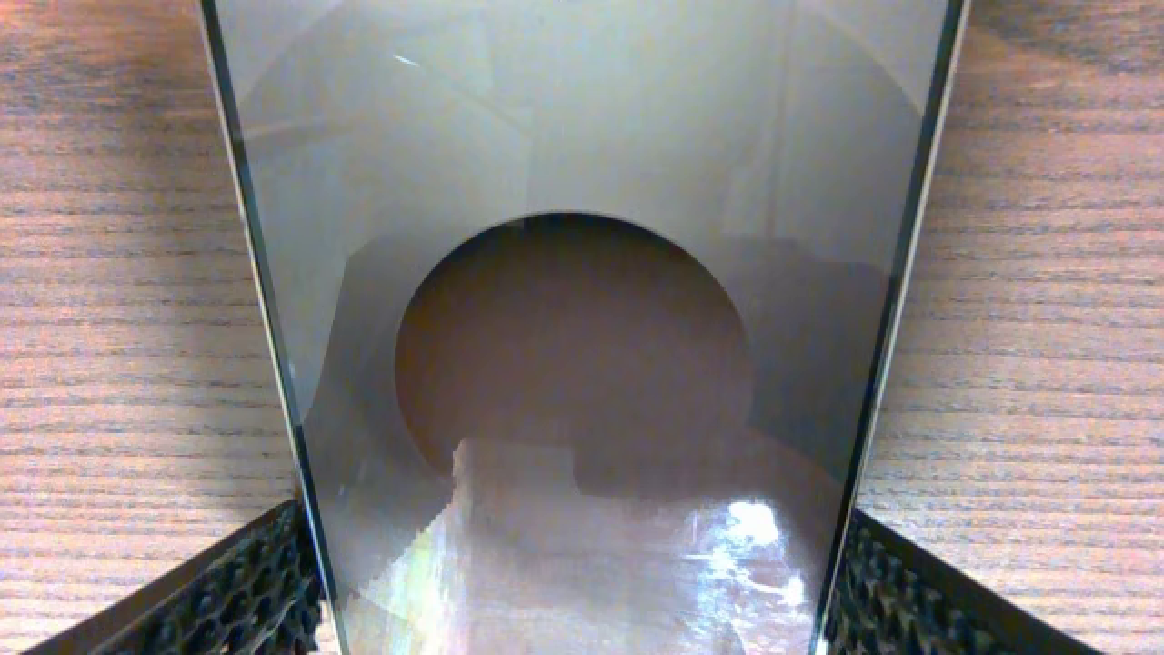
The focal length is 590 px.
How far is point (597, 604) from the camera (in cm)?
9.3
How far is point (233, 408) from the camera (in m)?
0.09
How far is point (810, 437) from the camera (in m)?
0.08
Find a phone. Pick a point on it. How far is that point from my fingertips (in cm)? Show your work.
Where the fingertips would meet: at (580, 537), depth ≈ 9.5 cm
Phone: at (584, 191), depth ≈ 6.9 cm
Ahead = object depth - fingertip depth = 6.9 - 9.5 = -2.6 cm
Right of the fingertips ≈ 0.1 cm
Down from the fingertips ≈ -5.0 cm
Total distance = sqrt(ahead^2 + right^2 + down^2) = sqrt((-2.6)^2 + 0.1^2 + (-5.0)^2) = 5.6 cm
